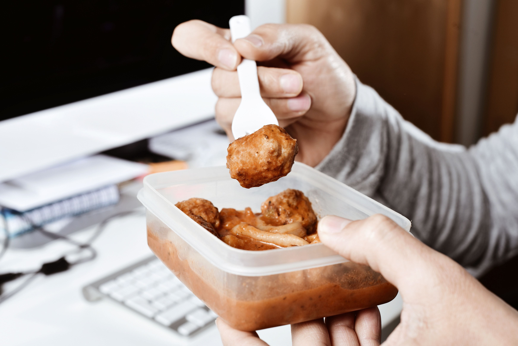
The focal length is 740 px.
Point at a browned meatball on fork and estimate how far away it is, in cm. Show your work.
Position in the image: (261, 156)
Edge pixels: (230, 171), (296, 139)
Span in the image = sqrt((296 - 230)^2 + (171 - 139)^2) = 73 px
Physical span ≈ 4.6 cm
Distance = focal length * physical span / span in the image = 740 * 4.6 / 73 = 46.6 cm
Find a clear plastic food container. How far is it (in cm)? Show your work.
Position in the image: (264, 270)
Edge pixels: (146, 218), (395, 289)
Span in the image = sqrt((395 - 146)^2 + (289 - 218)^2) = 259 px
Physical span ≈ 15.5 cm
Distance = focal length * physical span / span in the image = 740 * 15.5 / 259 = 44.3 cm
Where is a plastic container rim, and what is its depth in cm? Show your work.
Position in the image: (239, 255)
Edge pixels: (145, 207), (408, 230)
Span in the image = sqrt((408 - 145)^2 + (230 - 207)^2) = 264 px
Physical span ≈ 15.4 cm
Distance = focal length * physical span / span in the image = 740 * 15.4 / 264 = 43.2 cm
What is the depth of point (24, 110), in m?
0.669
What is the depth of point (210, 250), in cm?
43.8
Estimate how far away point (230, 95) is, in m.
0.600
